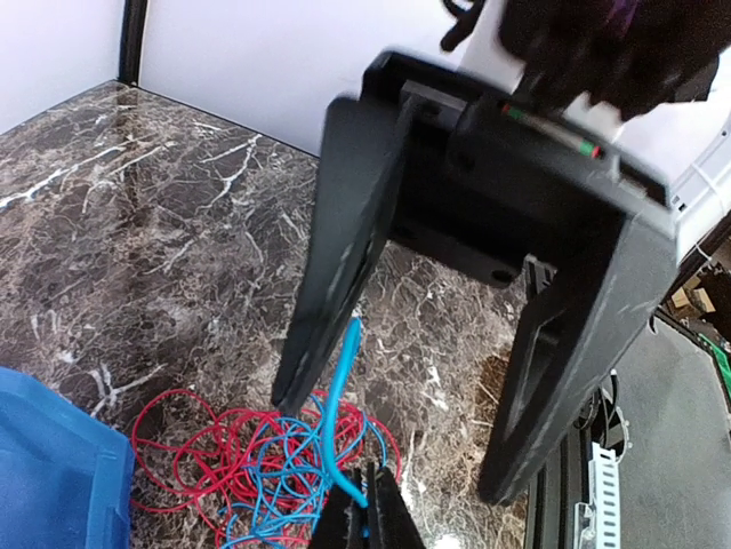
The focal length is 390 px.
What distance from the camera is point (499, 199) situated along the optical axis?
100 millimetres

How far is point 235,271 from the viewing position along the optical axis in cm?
33.5

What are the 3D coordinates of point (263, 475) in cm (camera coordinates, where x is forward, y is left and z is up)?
(22.4, 5.9, -12.7)

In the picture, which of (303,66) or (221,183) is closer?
(221,183)

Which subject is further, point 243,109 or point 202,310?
point 243,109

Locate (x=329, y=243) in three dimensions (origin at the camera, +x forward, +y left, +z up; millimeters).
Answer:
(90, 6, 8)

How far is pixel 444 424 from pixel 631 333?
0.805ft

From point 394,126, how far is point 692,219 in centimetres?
32.2

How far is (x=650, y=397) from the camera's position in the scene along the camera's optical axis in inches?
16.09

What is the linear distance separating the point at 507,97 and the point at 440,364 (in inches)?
10.93

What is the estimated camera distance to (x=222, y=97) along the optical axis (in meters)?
0.571

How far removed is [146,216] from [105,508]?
0.277m

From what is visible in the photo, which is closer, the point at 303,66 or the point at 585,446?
the point at 585,446

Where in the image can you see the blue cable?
(339, 390)

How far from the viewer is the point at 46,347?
0.730 feet

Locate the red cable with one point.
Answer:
[173, 439]

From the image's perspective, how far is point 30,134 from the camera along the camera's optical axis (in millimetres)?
358

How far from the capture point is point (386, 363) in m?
0.325

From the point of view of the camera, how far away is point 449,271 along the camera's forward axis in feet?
1.437
